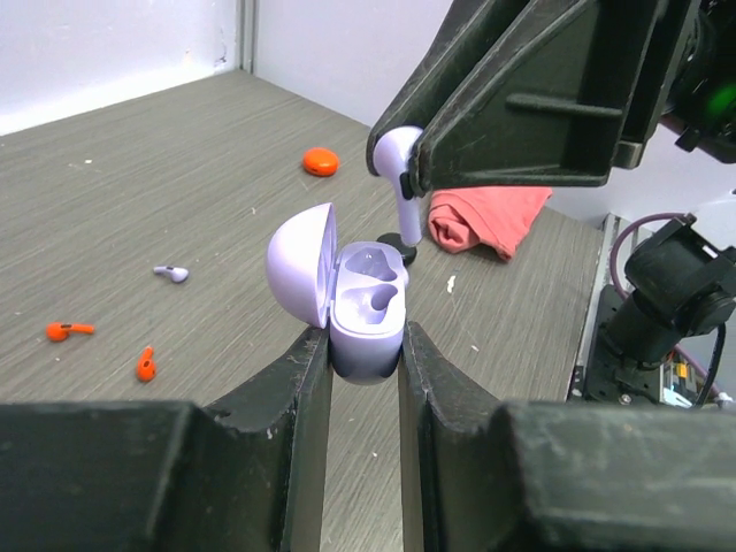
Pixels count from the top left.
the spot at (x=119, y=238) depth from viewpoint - 45.6 cm
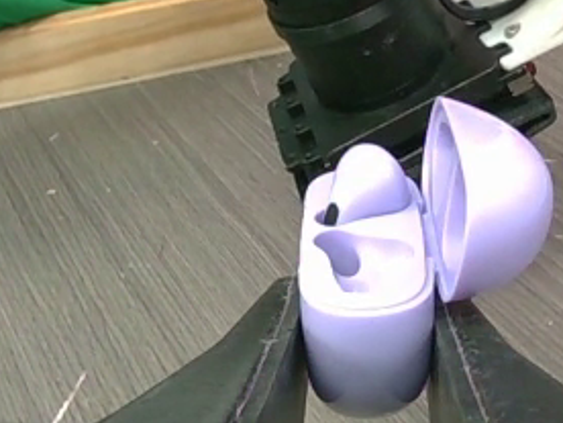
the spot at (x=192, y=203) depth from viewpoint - 44.1 cm
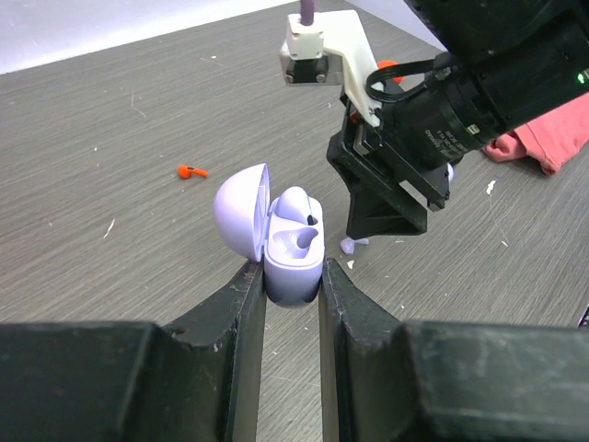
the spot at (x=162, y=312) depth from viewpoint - 30.7 cm
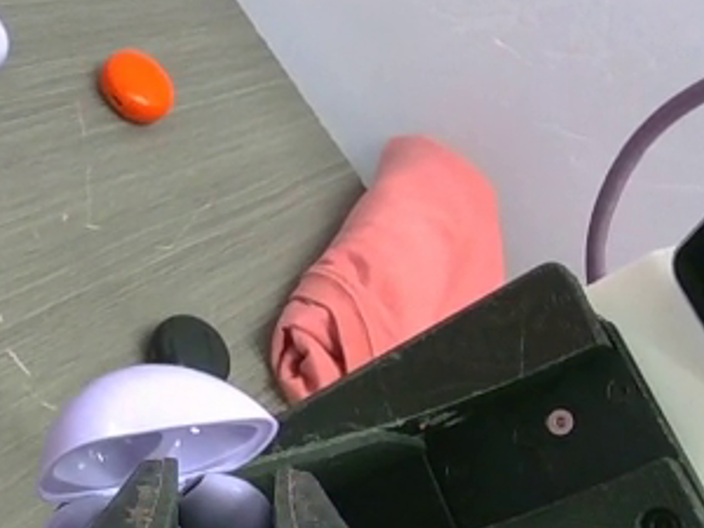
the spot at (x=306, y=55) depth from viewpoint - 79.4 cm
